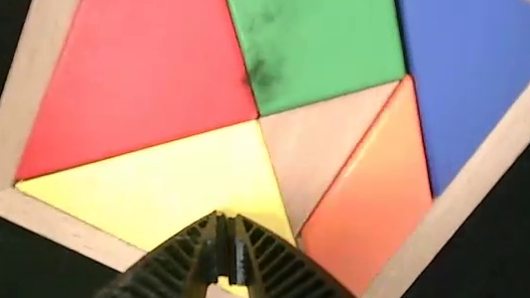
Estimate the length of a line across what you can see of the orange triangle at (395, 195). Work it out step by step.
Physical size ≈ 2.8 cm
Endpoints: (346, 161), (425, 215)
Size in pixels = √((425 − 346)² + (215 − 161)²) = 96 px
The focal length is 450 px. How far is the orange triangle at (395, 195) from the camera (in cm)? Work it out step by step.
Distance = focal length × physical size / size in pixels = 450 × 2.8 / 96 = 13.1 cm
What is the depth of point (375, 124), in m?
0.119
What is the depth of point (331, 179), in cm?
12.5
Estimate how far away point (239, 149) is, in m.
0.122
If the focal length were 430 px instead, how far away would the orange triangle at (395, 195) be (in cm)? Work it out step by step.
Distance = focal length × physical size / size in pixels = 430 × 2.8 / 96 = 12.5 cm
